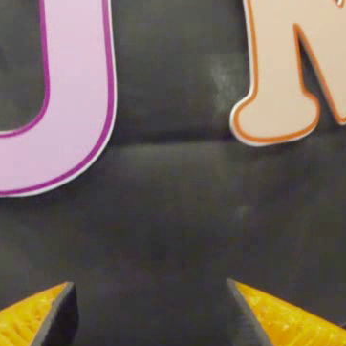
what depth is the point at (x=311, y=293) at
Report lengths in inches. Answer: 15.0 inches
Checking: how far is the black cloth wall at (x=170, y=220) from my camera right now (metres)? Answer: 0.311 metres
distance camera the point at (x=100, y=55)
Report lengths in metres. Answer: 0.255 metres
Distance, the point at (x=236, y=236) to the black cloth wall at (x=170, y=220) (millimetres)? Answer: 79 millimetres
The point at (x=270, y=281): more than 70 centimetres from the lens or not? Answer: no
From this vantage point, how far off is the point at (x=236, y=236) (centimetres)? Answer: 33.2 centimetres
